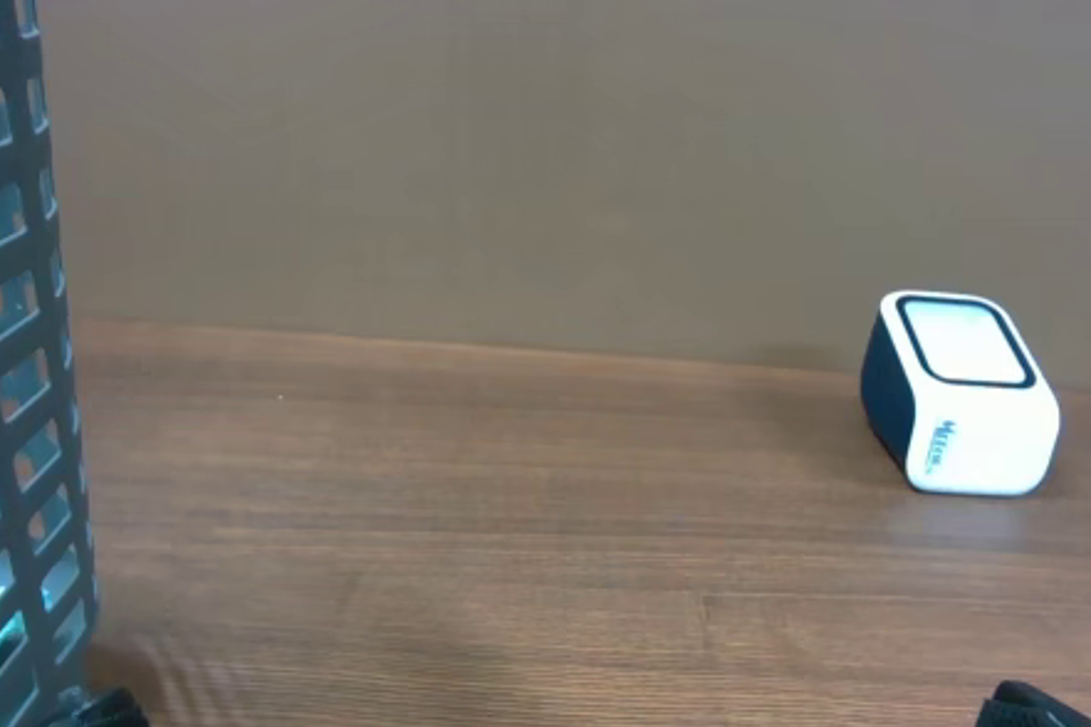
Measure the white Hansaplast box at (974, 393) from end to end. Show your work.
Physical size ≈ 11.3 cm
Edge pixels: (861, 388), (1053, 398)
Size in pixels = sqrt((1053 - 861)^2 + (398 - 388)^2) = 192 px
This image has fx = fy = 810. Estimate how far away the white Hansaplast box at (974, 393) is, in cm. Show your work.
Depth = focal length * physical size / size in pixels = 810 * 11.3 / 192 = 47.7 cm
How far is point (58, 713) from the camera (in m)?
0.262
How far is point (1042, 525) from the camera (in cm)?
46.1
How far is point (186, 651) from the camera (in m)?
0.331
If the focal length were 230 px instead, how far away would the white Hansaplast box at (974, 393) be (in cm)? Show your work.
Depth = focal length * physical size / size in pixels = 230 * 11.3 / 192 = 13.5 cm
